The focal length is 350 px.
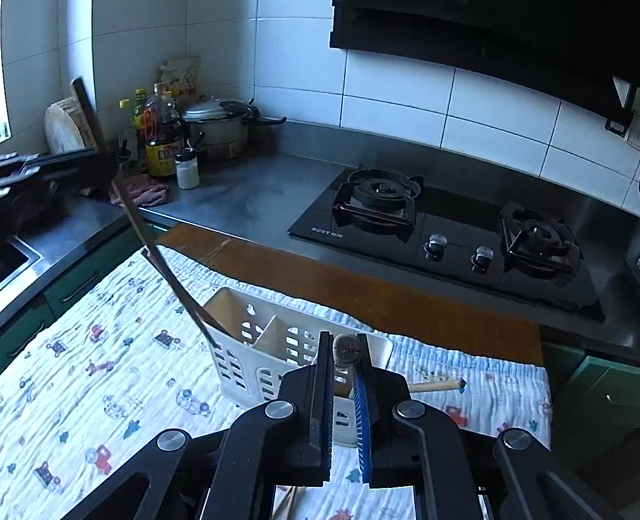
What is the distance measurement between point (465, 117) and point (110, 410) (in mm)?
1073

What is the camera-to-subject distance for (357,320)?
1.719 feet

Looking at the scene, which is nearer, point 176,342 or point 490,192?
point 176,342

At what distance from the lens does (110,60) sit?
805mm

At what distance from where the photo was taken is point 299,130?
43.06 inches

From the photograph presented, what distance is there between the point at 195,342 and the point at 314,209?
47.0 centimetres

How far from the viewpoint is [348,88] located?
979 millimetres

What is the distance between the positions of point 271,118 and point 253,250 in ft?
1.841

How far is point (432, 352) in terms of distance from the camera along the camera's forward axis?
48.8 centimetres

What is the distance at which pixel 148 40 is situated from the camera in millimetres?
908

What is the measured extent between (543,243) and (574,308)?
0.188m

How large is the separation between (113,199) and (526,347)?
1.037m

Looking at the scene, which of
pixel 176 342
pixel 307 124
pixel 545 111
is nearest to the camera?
pixel 176 342

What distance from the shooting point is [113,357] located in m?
0.439

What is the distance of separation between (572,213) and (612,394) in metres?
0.577

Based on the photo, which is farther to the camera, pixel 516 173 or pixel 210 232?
pixel 516 173

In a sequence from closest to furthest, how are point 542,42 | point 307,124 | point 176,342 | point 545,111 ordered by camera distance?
point 176,342
point 542,42
point 545,111
point 307,124

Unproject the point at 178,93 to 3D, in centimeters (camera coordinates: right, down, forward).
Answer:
(-52.2, -60.1, 108.0)

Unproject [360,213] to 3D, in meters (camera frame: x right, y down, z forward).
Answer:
(0.098, -0.112, 0.826)

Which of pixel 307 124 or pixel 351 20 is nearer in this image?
pixel 351 20

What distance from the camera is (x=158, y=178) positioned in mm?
952

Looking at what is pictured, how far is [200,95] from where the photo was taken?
1172 millimetres

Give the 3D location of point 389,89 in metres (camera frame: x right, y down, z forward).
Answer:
(0.204, -0.510, 0.932)
